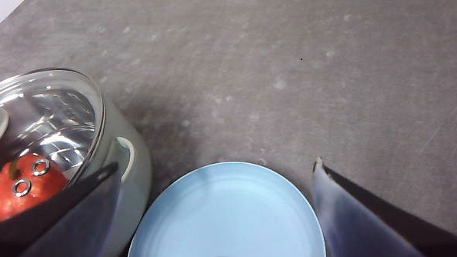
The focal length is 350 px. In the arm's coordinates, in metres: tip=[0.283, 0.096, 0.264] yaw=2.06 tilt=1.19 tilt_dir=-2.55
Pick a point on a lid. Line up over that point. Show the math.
Lid: pixel (40, 116)
Where the gripper would land: below the image
Offset right in the image ≈ -0.262 m
Offset up in the image ≈ 0.225 m
Image right, in the arm's axes = (cos(yaw), sin(yaw)) = (cos(2.06), sin(2.06)) = (-0.470, 0.883)
Image up, in the arm's axes = (-sin(yaw), cos(yaw)) = (-0.883, -0.470)
Move = offset right · image right + offset up · image up = -0.262 · (-0.470, 0.883) + 0.225 · (-0.883, -0.470) = (-0.076, -0.337) m
Goal = tip + move = (0.283, 0.096) + (-0.076, -0.337) = (0.207, -0.241) m
Length of the move = √((-0.076)² + (-0.337)²) = 0.345 m
Lined up before moving (within 0.02 m)? 0.345 ≥ 0.02, so no
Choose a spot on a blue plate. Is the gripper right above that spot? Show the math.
Blue plate: pixel (237, 213)
Where the gripper would land: below the image
Offset right in the image ≈ -0.033 m
Offset up in the image ≈ 0.114 m
Image right, in the arm's axes = (cos(yaw), sin(yaw)) = (cos(2.06), sin(2.06)) = (-0.470, 0.883)
Image up, in the arm's axes = (-sin(yaw), cos(yaw)) = (-0.883, -0.470)
Move = offset right · image right + offset up · image up = -0.033 · (-0.470, 0.883) + 0.114 · (-0.883, -0.470) = (-0.085, -0.083) m
Goal = tip + move = (0.283, 0.096) + (-0.085, -0.083) = (0.198, 0.013) m
Length of the move = √((-0.085)² + (-0.083)²) = 0.119 m
Lined up (within 0.02 m)? 0.119 ≥ 0.02, so no
